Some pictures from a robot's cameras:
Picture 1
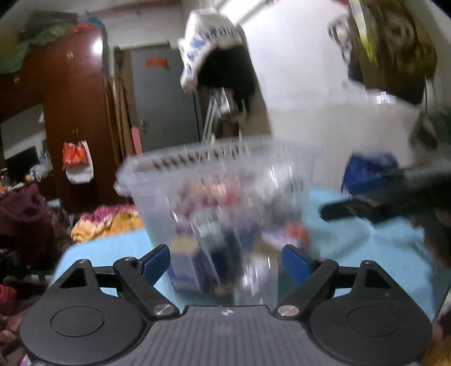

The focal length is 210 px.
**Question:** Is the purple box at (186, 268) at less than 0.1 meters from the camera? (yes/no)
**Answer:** no

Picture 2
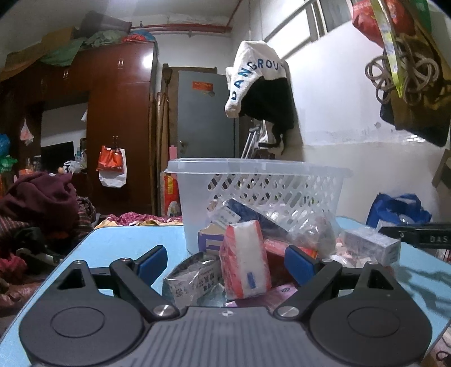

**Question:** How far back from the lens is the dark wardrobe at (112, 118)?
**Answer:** approx. 2.029 meters

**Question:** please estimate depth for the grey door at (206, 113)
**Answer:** approx. 2.599 meters

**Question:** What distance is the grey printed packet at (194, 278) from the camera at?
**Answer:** approx. 0.173 meters

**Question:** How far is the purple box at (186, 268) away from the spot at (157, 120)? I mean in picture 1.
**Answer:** approx. 2.593 meters

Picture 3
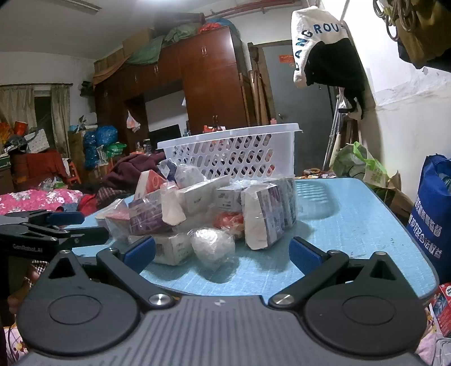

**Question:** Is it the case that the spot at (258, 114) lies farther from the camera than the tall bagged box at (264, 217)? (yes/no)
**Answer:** yes

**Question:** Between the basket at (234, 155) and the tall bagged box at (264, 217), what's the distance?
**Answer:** approx. 0.182 meters

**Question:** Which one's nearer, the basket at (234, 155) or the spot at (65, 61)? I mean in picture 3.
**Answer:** the basket at (234, 155)

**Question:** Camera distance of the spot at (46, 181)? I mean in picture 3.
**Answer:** approx. 2.231 meters

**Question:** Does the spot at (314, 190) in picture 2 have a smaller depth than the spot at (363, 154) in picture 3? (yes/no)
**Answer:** yes

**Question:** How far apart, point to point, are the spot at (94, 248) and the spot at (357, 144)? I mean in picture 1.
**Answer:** approx. 0.912 meters

